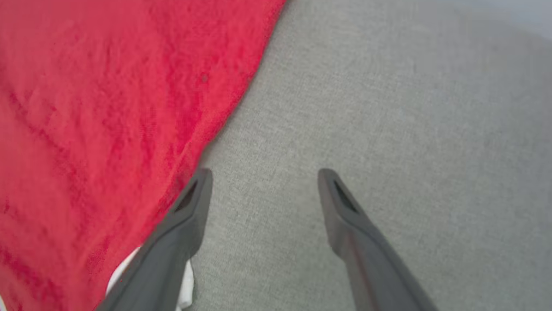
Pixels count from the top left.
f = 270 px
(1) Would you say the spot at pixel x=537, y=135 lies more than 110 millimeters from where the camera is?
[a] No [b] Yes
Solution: [b] Yes
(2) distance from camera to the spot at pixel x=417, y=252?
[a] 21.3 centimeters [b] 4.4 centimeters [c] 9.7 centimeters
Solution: [a] 21.3 centimeters
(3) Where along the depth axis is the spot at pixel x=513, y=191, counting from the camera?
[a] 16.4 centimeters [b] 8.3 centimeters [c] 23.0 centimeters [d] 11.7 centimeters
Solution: [c] 23.0 centimeters
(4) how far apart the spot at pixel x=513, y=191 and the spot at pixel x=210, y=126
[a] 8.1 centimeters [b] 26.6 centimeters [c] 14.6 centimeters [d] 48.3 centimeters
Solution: [b] 26.6 centimeters
